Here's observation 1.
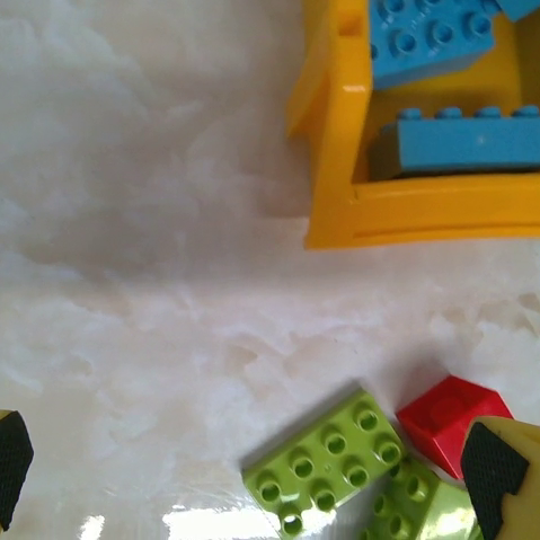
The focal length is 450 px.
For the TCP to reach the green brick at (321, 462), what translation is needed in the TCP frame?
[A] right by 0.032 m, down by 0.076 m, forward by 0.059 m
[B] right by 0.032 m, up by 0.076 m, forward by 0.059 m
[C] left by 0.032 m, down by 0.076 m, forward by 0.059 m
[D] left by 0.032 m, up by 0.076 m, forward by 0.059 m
A
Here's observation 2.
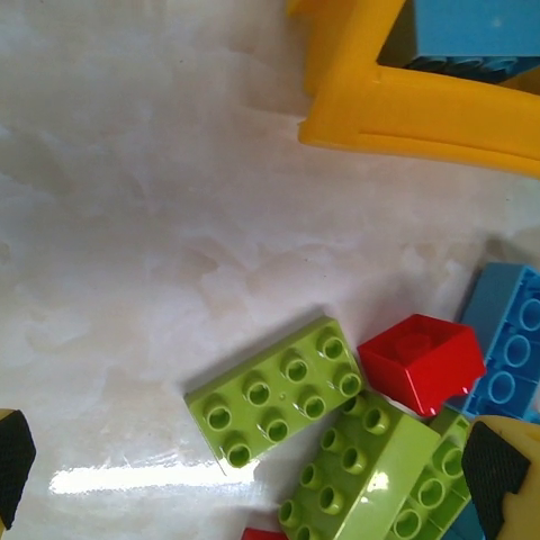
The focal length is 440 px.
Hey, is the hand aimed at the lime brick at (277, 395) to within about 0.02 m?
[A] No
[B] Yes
A
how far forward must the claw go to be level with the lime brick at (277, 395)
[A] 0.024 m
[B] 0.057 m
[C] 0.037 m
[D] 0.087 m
B
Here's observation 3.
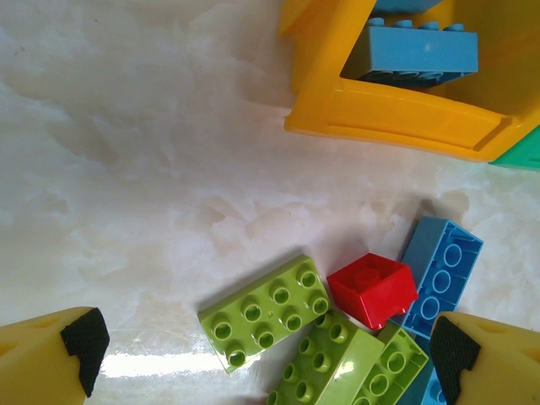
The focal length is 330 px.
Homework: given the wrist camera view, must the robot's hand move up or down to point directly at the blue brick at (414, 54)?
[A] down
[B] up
B
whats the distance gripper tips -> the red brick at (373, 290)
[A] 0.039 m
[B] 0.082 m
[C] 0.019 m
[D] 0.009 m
B
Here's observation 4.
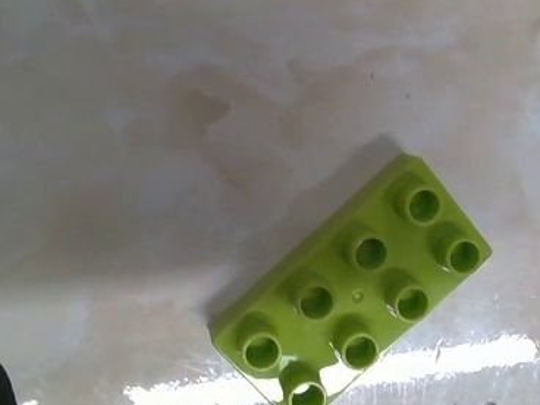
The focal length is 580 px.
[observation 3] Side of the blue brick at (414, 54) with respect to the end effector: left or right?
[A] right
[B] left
A
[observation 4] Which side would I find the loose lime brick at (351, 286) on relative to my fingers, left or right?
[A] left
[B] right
B
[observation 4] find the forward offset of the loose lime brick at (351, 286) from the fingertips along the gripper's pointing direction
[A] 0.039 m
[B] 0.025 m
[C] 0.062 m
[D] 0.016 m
A
